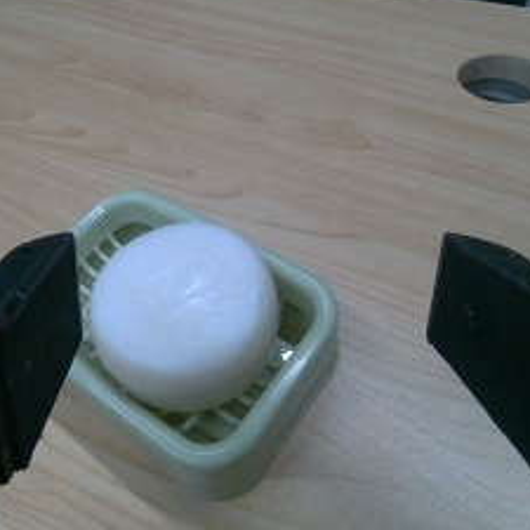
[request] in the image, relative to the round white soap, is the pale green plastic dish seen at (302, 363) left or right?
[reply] Right.
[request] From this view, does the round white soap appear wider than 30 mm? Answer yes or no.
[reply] Yes.
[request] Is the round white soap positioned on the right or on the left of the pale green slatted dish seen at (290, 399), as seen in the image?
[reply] Left.
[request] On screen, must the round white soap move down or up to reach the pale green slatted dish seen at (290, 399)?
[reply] Down.
